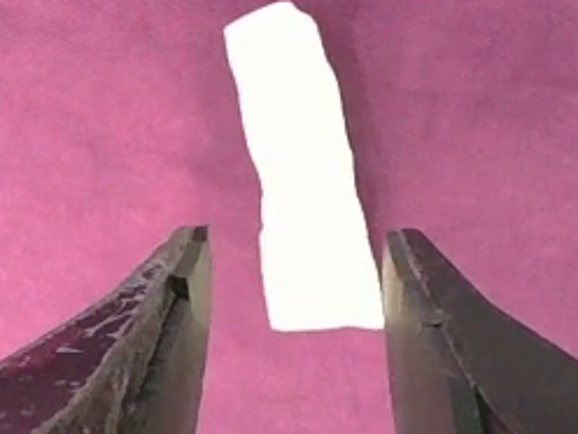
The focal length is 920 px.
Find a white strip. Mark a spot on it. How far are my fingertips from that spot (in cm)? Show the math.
Where the fingertips would meet: at (298, 246), depth: about 14.9 cm
White strip: at (318, 267), depth: about 18.2 cm
Forward = object depth - fingertip depth = 18.2 - 14.9 = 3.3 cm
Right of the fingertips: about 0.3 cm
Down from the fingertips: about 0.9 cm
Straight-line distance = sqrt(forward^2 + right^2 + down^2) = sqrt(3.3^2 + 0.3^2 + 0.9^2) = 3.4 cm
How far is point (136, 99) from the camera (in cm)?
17.4
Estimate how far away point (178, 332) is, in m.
0.107
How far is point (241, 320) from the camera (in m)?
0.190
